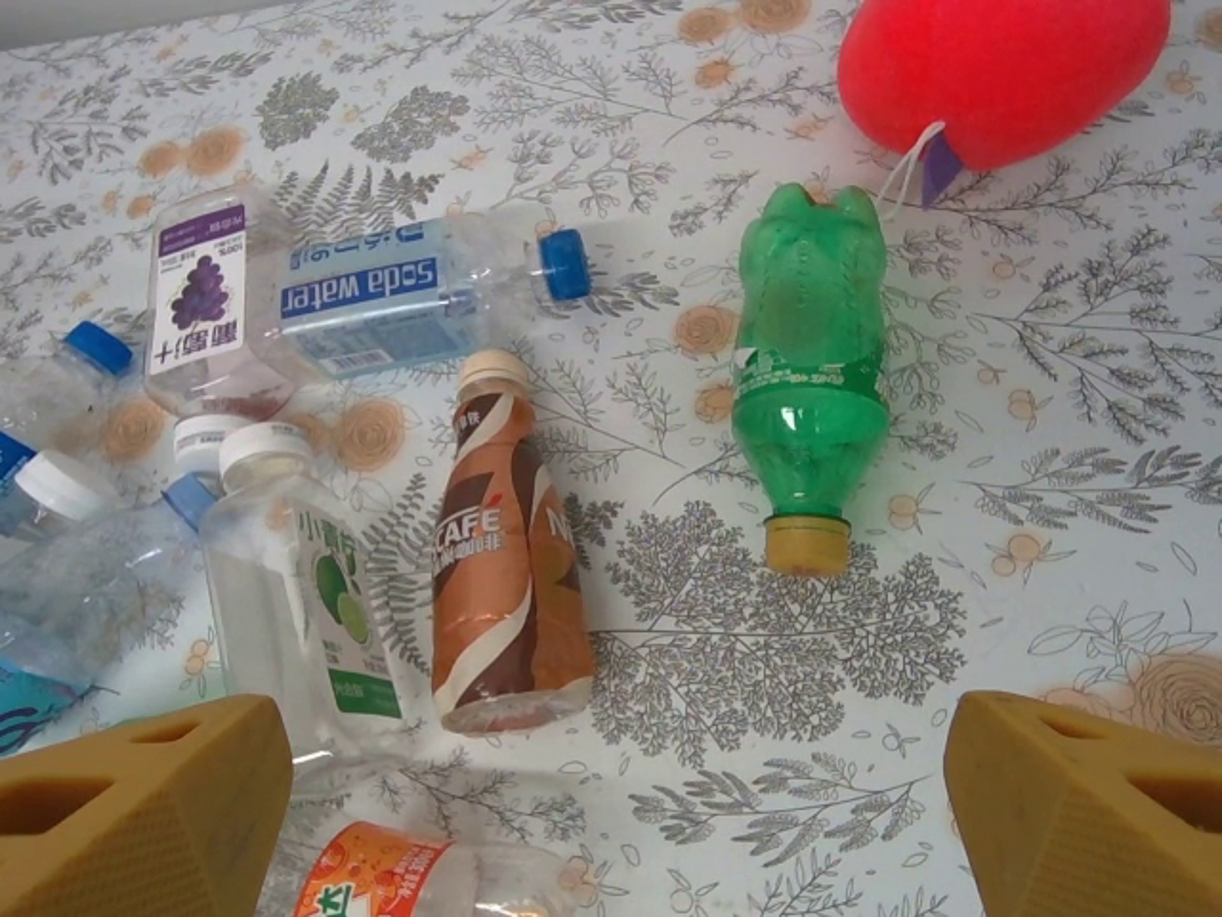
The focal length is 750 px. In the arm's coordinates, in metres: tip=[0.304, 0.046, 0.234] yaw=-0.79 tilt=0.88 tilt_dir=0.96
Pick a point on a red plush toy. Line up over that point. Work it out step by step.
Red plush toy: pixel (1003, 67)
Going straight down, the gripper lands at: (738, 760)
Offset right in the image ≈ 0.125 m
Offset up in the image ≈ 0.244 m
Image right, in the arm's axes = (cos(yaw), sin(yaw)) = (cos(-0.79), sin(-0.79)) = (0.704, -0.710)
Image up, in the arm's axes = (-sin(yaw), cos(yaw)) = (0.710, 0.704)
Move = offset right * image right + offset up * image up = 0.125 * (0.704, -0.710) + 0.244 * (0.710, 0.704) = (0.261, 0.083) m
New position = tip + move = (0.304, 0.046) + (0.261, 0.083) = (0.565, 0.129) m
Length of the move = sqrt(0.261^2 + 0.083^2) = 0.274 m
Lined up before the move (within 0.02 m)? 0.274 >= 0.02, so no
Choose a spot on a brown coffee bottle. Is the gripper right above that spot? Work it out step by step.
Brown coffee bottle: pixel (506, 574)
Going straight down, the gripper lands at: (738, 760)
Offset right in the image ≈ -0.075 m
Offset up in the image ≈ 0.063 m
Image right, in the arm's axes = (cos(yaw), sin(yaw)) = (cos(-0.79), sin(-0.79)) = (0.704, -0.710)
Image up, in the arm's axes = (-sin(yaw), cos(yaw)) = (0.710, 0.704)
Move = offset right * image right + offset up * image up = -0.075 * (0.704, -0.710) + 0.063 * (0.710, 0.704) = (-0.008, 0.098) m
New position = tip + move = (0.304, 0.046) + (-0.008, 0.098) = (0.296, 0.144) m
Length of the move = sqrt((-0.008)^2 + 0.098^2) = 0.098 m
Lined up (within 0.02 m)? 0.098 >= 0.02, so no
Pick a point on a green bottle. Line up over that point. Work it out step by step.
Green bottle: pixel (810, 363)
Going straight down, the gripper lands at: (738, 760)
Offset right in the image ≈ 0.040 m
Offset up in the image ≈ 0.135 m
Image right, in the arm's axes = (cos(yaw), sin(yaw)) = (cos(-0.79), sin(-0.79)) = (0.704, -0.710)
Image up, in the arm's axes = (-sin(yaw), cos(yaw)) = (0.710, 0.704)
Move = offset right * image right + offset up * image up = 0.040 * (0.704, -0.710) + 0.135 * (0.710, 0.704) = (0.124, 0.067) m
New position = tip + move = (0.304, 0.046) + (0.124, 0.067) = (0.428, 0.113) m
Length of the move = sqrt(0.124^2 + 0.067^2) = 0.141 m
Lined up before the move (within 0.02 m)? 0.141 >= 0.02, so no
